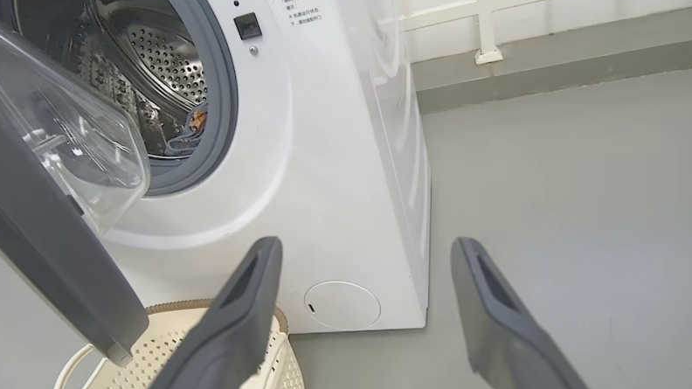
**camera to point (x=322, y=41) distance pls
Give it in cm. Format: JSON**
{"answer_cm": 37.2}

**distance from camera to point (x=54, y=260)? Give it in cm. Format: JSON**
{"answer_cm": 22.9}

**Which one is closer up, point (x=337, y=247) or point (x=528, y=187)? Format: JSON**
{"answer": "point (x=337, y=247)"}

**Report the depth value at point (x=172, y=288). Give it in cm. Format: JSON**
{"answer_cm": 62.9}

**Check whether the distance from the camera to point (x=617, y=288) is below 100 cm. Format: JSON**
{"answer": true}

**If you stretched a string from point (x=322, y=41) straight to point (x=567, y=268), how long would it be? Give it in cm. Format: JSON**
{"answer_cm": 50.1}

